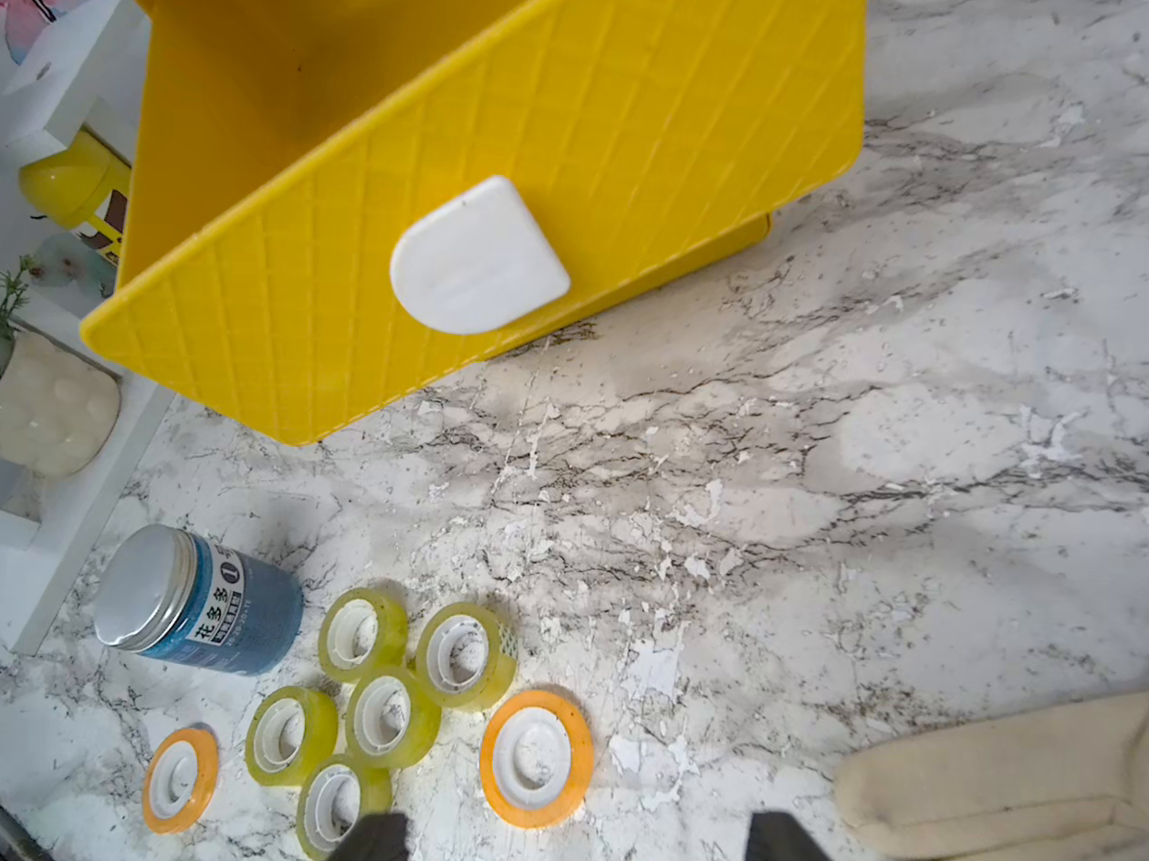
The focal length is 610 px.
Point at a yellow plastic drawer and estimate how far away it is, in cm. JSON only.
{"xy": [653, 88], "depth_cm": 12.3}
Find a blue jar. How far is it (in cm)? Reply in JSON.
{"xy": [197, 606], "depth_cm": 31.7}
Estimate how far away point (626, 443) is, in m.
0.320
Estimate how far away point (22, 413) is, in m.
0.470
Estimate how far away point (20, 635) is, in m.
0.472
